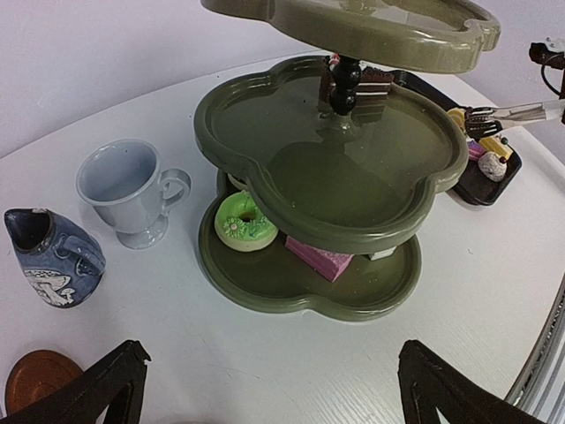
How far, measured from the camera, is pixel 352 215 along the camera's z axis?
0.19 m

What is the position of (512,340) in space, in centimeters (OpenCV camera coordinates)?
(29.1, 16.2, 26.0)

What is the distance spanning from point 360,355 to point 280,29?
27.3 centimetres

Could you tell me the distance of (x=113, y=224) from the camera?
26.9 cm

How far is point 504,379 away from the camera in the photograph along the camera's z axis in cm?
23.2

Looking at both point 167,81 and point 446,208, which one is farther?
point 167,81

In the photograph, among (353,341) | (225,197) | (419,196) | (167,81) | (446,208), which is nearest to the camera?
(419,196)

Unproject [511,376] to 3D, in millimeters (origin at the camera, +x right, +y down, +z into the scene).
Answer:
(276, 196, 233)

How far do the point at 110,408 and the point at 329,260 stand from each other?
0.24m

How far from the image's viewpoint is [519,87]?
57.7 cm

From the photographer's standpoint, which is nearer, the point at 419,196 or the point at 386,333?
the point at 419,196

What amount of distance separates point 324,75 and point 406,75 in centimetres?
43.8

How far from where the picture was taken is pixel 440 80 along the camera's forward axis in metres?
0.65

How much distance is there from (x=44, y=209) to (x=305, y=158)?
24.8 centimetres

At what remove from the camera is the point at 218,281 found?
0.29 metres

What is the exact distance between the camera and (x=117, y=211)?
0.803ft

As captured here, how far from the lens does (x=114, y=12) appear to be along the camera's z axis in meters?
0.37
